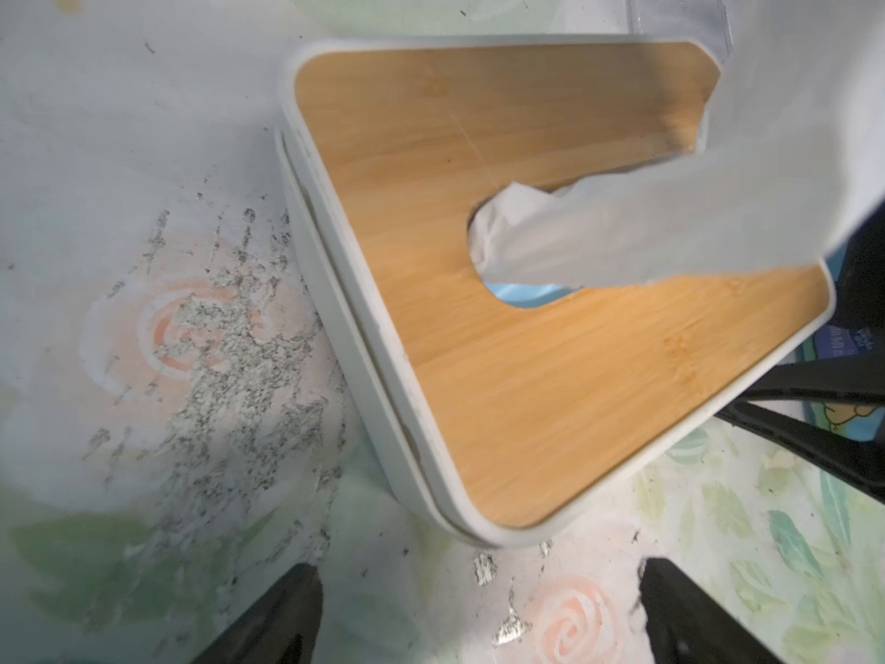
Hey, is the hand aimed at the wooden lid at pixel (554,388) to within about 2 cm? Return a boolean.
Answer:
False
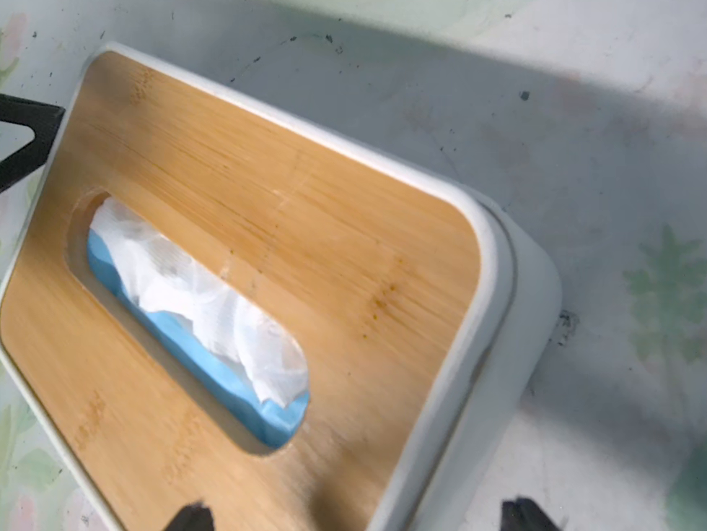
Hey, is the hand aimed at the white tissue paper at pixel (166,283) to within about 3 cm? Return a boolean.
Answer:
False
